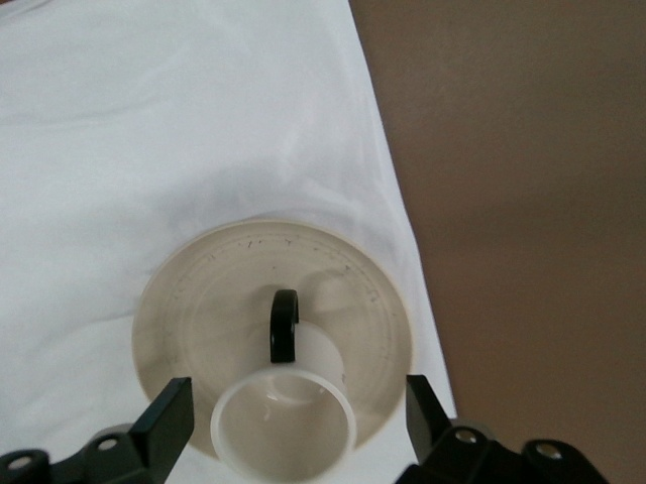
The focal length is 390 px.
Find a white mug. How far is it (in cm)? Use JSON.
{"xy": [284, 424], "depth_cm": 32.0}
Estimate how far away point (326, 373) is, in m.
0.26
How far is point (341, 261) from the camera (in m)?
0.32
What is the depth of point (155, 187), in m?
0.30
